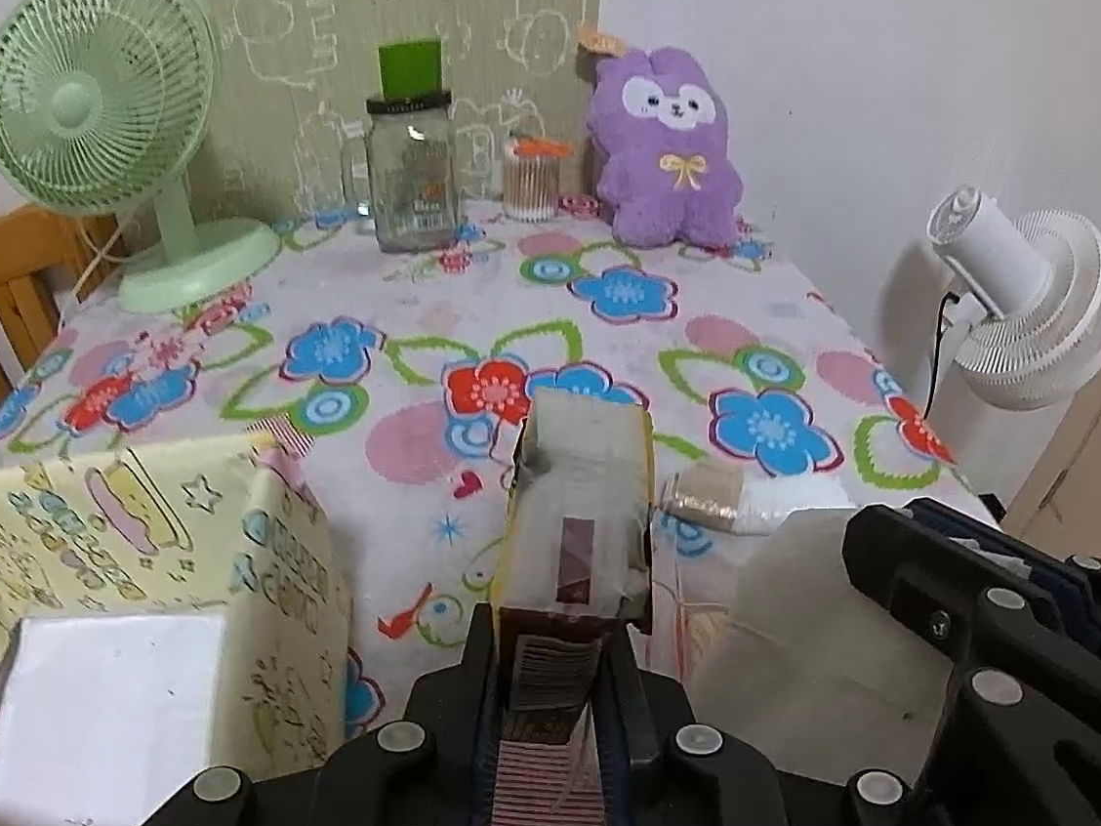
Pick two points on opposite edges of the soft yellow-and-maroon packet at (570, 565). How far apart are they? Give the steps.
True size ≈ 2.3 cm
Opposite edges: (498, 564), (649, 567)
Apparent size = sqrt((649 - 498)^2 + (567 - 564)^2) = 151 px
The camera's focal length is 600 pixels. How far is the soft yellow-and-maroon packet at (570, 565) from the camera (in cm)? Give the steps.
Distance from the camera = focal length * true size / apparent size = 600 * 2.3 / 151 = 9.1 cm
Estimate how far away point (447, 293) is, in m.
0.441
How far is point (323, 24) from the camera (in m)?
0.447
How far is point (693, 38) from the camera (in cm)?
49.7
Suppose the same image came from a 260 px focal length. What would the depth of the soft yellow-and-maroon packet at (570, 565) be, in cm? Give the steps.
Distance from the camera = focal length * true size / apparent size = 260 * 2.3 / 151 = 4.0 cm
